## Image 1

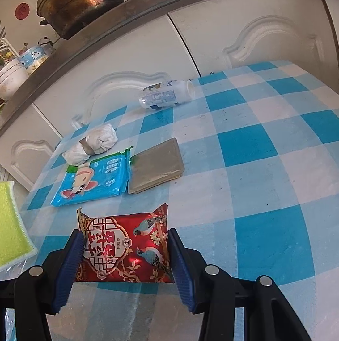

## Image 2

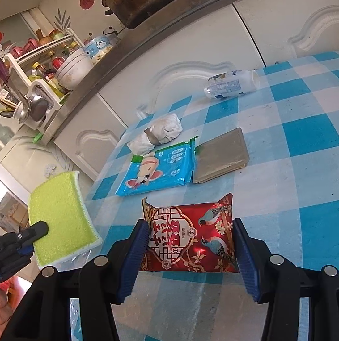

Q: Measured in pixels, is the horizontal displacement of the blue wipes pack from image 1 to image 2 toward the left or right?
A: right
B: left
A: A
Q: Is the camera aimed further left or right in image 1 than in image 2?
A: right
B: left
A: A
